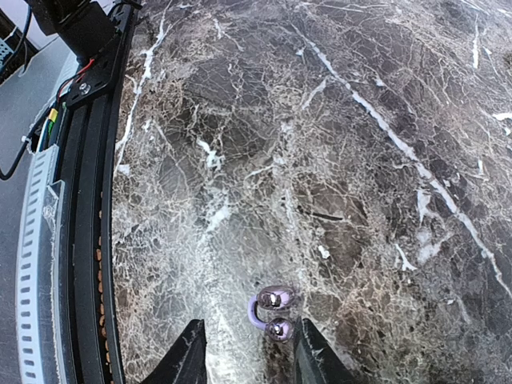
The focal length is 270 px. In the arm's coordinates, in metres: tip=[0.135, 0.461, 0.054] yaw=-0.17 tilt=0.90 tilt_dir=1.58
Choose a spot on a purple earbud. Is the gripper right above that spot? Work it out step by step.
Purple earbud: pixel (274, 298)
Going straight down, the gripper lands at: (267, 326)
Offset right in the picture ≈ 0.005 m
Offset up in the picture ≈ 0.015 m
Picture right, in the arm's axes = (cos(yaw), sin(yaw)) = (cos(-0.17), sin(-0.17)) = (0.986, -0.169)
Picture up, in the arm's axes = (-sin(yaw), cos(yaw)) = (0.169, 0.986)
Move = offset right × picture right + offset up × picture up = 0.005 × (0.986, -0.169) + 0.015 × (0.169, 0.986) = (0.007, 0.014) m
New position = tip + move = (0.135, 0.461) + (0.007, 0.014) = (0.142, 0.475) m
Length of the move = √(0.007² + 0.014²) = 0.016 m
Lined up (within 0.02 m)? 0.016 < 0.02, so yes
